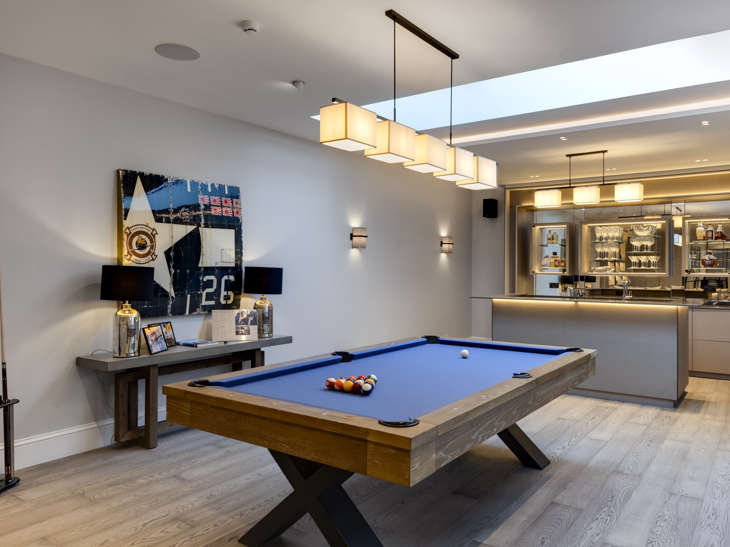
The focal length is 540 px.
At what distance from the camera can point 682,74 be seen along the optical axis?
13.6 ft

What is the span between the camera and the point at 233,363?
4828mm

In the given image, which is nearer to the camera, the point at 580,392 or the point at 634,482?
the point at 634,482

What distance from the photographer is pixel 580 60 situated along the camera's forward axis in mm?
3479

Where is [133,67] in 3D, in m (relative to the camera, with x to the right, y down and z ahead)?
(-1.58, -1.40, 3.73)

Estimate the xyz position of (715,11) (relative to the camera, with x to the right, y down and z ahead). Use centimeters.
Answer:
(180, -135, 271)

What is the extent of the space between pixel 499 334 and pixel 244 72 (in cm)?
395

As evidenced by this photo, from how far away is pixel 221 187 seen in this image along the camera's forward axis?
481cm

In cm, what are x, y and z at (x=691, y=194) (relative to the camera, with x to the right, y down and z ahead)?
(425, -103, 688)

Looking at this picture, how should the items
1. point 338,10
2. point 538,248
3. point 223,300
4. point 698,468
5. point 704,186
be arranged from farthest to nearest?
point 538,248
point 704,186
point 223,300
point 698,468
point 338,10

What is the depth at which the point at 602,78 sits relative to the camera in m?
4.51

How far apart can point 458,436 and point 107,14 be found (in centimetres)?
279

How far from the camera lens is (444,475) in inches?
134

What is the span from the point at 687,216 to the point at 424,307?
3.66 m

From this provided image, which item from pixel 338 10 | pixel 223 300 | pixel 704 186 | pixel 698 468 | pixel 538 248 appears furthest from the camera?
pixel 538 248

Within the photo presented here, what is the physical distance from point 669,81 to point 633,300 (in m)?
2.27

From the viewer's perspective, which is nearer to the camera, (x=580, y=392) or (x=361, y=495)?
(x=361, y=495)

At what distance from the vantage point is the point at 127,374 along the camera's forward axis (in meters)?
4.02

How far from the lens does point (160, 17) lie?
295cm

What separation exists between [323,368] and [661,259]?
5.98 meters

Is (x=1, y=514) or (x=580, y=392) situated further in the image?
(x=580, y=392)

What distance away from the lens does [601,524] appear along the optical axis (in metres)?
2.74

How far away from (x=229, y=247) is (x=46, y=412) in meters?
1.88
